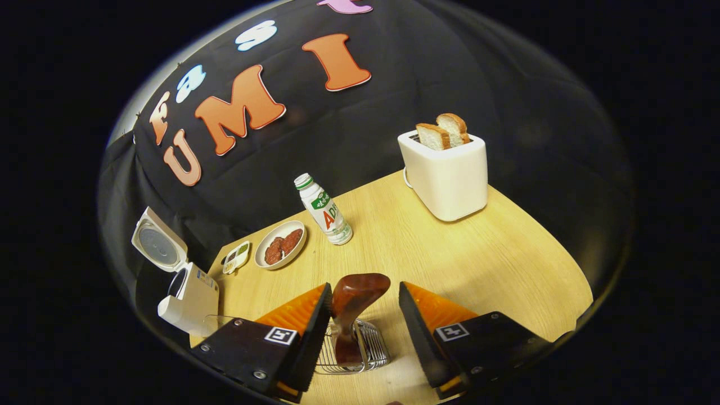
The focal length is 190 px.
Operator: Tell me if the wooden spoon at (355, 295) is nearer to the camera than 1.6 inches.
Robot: Nope.
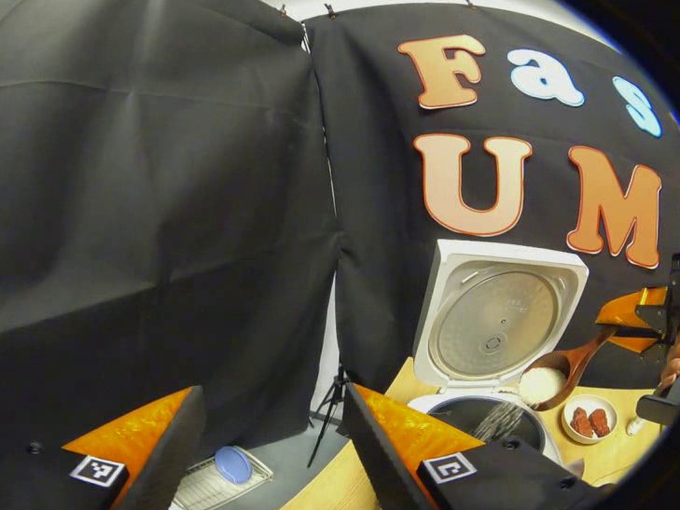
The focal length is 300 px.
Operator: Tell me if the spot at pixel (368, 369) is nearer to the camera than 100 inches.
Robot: Yep.
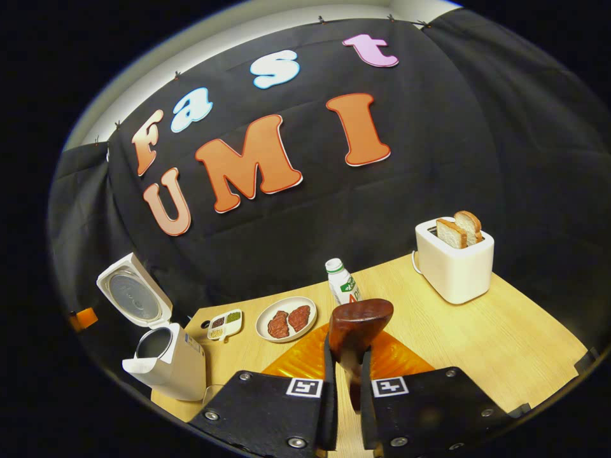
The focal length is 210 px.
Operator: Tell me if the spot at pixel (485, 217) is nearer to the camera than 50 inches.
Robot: Yep.
